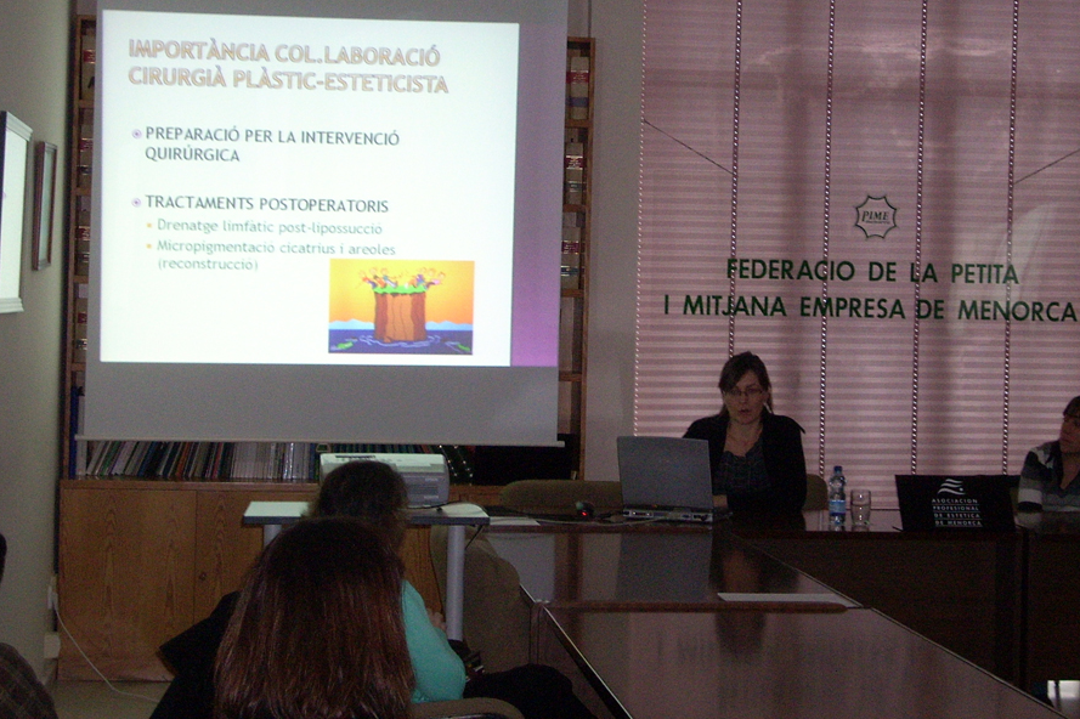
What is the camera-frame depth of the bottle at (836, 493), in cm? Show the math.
Opposite edges: (836, 465), (838, 527)
True span parallel to the image plane ≈ 20.2 cm
Span in the image = √((838 - 836)² + (527 - 465)²) = 62 px
Focal length ≈ 2330 px
Depth = focal length · true span / span in the image = 2330 · 20.2 / 62 = 759.1 cm
